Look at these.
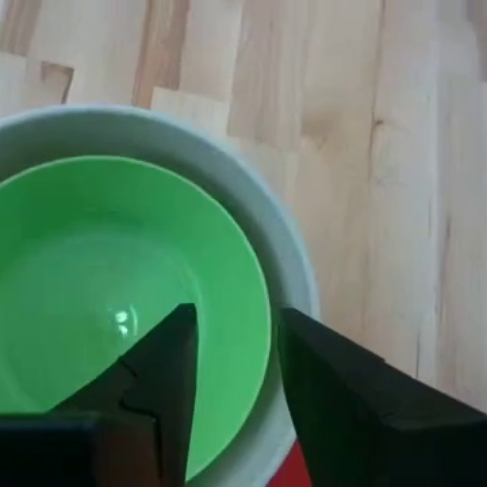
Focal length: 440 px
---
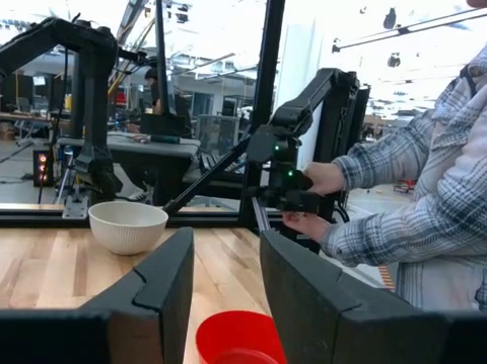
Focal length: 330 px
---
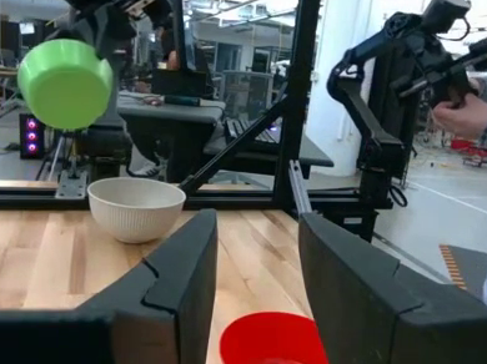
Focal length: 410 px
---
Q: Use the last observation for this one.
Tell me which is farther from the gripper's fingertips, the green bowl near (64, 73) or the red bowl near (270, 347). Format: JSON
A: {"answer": "green bowl"}
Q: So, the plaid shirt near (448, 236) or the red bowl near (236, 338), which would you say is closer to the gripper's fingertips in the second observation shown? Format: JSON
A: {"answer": "red bowl"}
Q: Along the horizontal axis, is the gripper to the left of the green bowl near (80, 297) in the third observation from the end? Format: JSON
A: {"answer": false}
